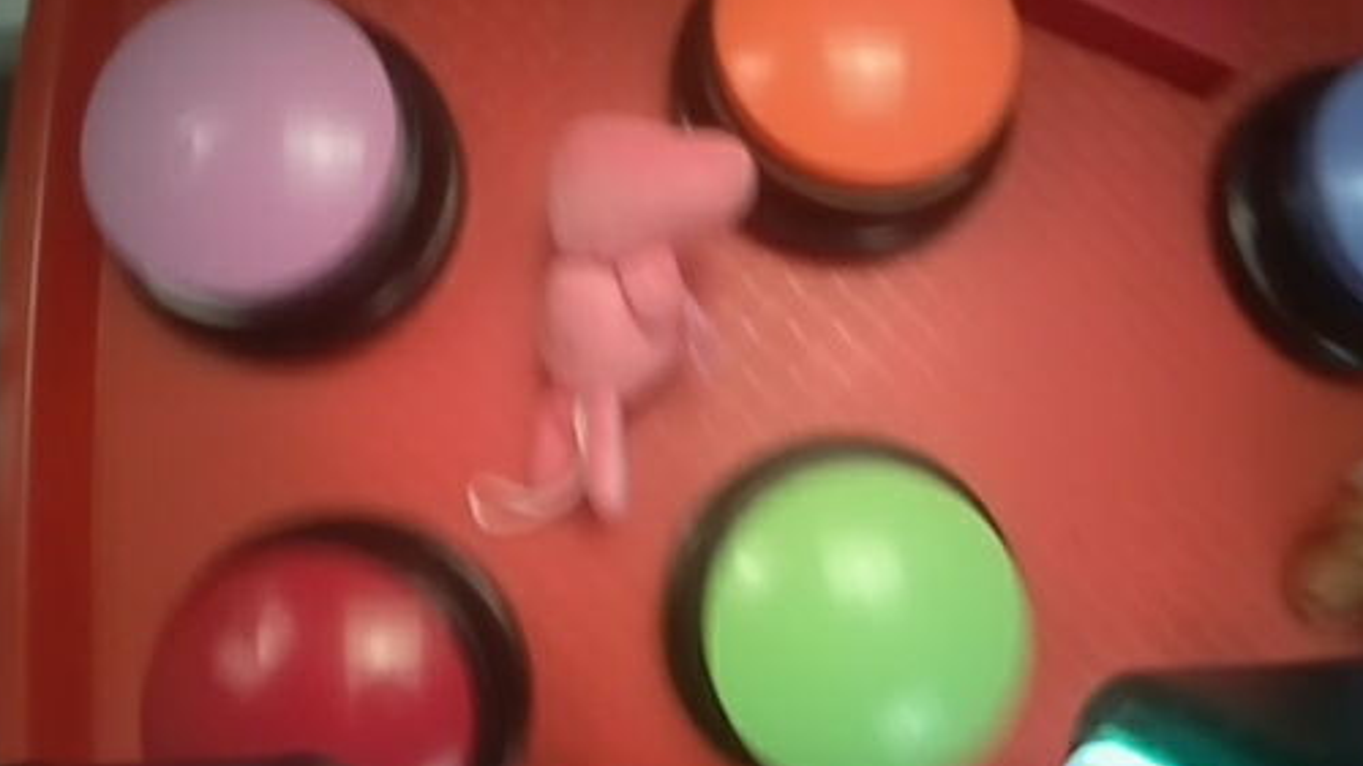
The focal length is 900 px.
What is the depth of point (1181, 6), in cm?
22.9
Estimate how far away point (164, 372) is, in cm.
21.3
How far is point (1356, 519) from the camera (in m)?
0.22
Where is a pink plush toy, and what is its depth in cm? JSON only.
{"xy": [636, 186], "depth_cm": 18.2}
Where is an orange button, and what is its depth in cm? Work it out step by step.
Location: (868, 31)
Endpoints: (712, 39), (1018, 39)
Size in pixels = 1018 − 712 = 306 px
Physical size ≈ 7.0 cm
Distance from the camera = focal length × physical size / size in pixels = 900 × 7.0 / 306 = 20.6 cm
